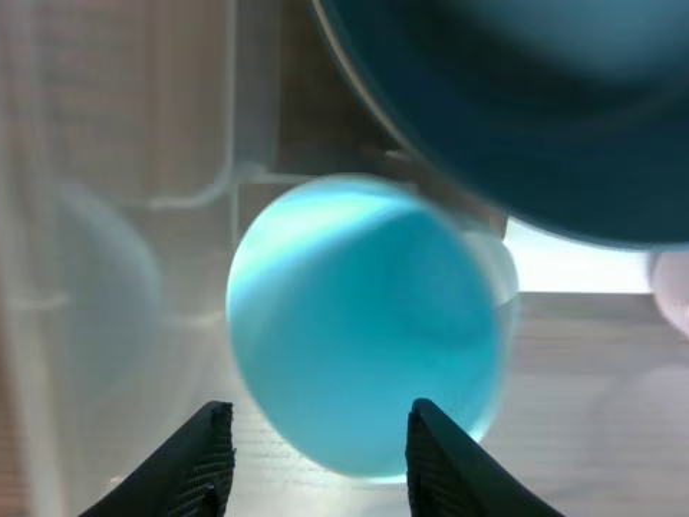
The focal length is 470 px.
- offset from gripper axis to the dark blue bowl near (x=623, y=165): right: 92 mm, up: 37 mm
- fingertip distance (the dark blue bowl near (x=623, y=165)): 118 mm
